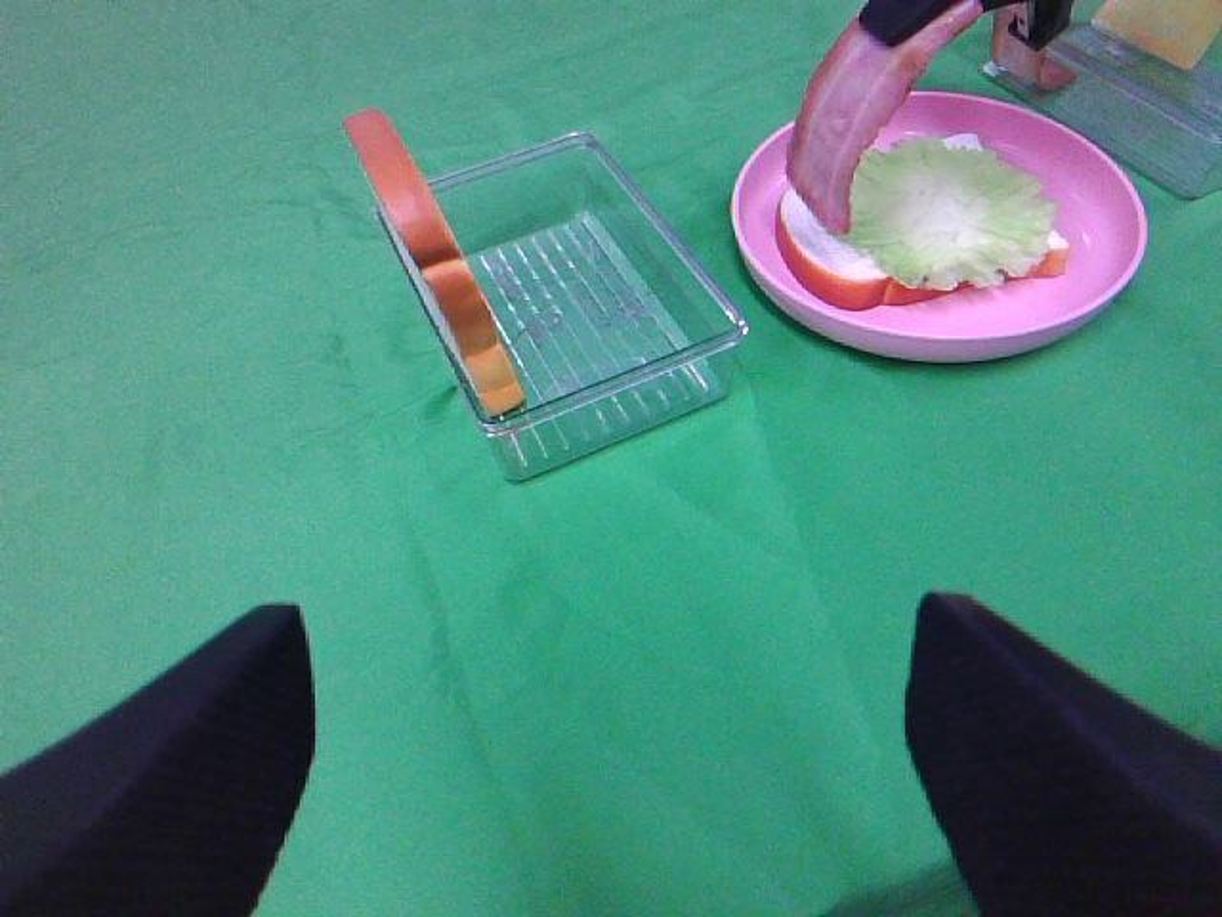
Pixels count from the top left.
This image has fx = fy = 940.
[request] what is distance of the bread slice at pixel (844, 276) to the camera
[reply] 485 mm
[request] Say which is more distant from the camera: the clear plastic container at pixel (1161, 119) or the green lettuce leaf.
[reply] The clear plastic container
